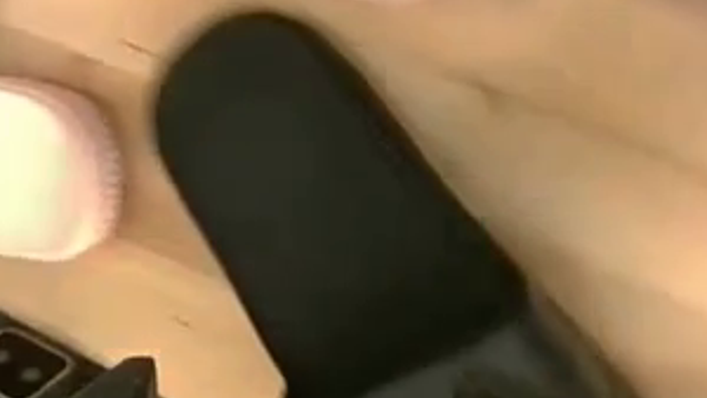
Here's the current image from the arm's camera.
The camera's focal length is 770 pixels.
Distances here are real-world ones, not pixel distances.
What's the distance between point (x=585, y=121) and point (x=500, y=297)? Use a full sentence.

A straight line from point (x=585, y=121) to point (x=500, y=297) would be 6.5 cm long.

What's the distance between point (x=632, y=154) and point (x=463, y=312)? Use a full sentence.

A straight line from point (x=632, y=154) to point (x=463, y=312) would be 7.5 cm long.

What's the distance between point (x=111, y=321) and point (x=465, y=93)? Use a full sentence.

A straight line from point (x=111, y=321) to point (x=465, y=93) would be 19.0 cm long.

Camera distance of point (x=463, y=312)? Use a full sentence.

The distance between the lens and point (x=463, y=312) is 26.1 cm.

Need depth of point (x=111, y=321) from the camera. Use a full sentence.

The distance between the lens and point (x=111, y=321) is 34.4 cm.

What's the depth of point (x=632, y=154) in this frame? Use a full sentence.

Along the camera's viewing axis, point (x=632, y=154) is 26.5 cm out.

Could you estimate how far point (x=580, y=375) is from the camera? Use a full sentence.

Relative to the camera, point (x=580, y=375) sits at a depth of 25.7 cm.

